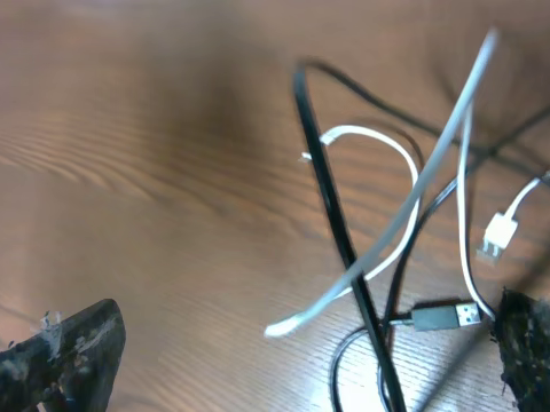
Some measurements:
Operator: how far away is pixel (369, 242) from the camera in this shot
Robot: 257 mm
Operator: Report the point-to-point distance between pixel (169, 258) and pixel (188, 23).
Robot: 240 mm
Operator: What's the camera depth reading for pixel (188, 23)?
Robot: 388 mm
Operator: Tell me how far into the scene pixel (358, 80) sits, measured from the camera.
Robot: 276 mm
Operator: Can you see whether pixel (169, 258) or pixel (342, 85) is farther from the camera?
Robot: pixel (169, 258)
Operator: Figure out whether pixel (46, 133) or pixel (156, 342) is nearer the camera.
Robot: pixel (156, 342)
